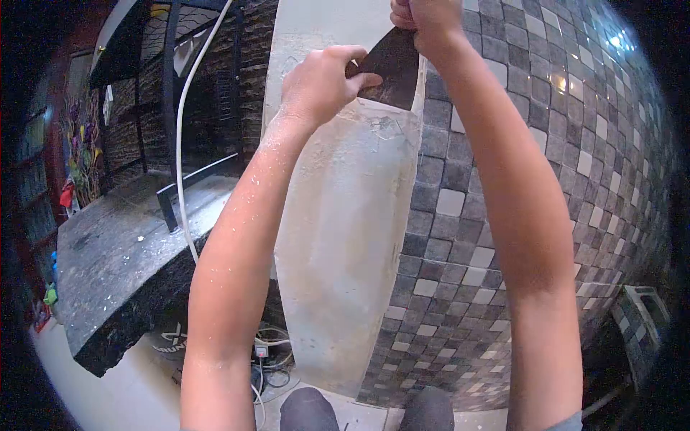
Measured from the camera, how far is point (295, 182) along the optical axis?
1.222 ft

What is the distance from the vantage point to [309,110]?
17.9 centimetres

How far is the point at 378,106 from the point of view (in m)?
0.284

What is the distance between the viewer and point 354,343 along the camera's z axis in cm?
51.5

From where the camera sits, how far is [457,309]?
0.366 meters

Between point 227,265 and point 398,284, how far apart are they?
1.023 feet

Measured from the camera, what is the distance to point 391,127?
0.967ft

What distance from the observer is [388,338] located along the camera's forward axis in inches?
18.15

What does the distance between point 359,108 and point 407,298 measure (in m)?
0.343

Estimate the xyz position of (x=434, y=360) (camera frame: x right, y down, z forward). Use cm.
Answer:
(22.7, 36.4, 44.8)

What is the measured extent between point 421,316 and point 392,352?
0.169 meters

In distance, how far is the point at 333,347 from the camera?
0.556 m

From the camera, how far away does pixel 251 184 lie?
16.7cm

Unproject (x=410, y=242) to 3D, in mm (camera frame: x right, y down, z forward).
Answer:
(104, 38, 345)

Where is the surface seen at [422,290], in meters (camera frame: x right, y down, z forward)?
(0.140, 0.132, 0.372)
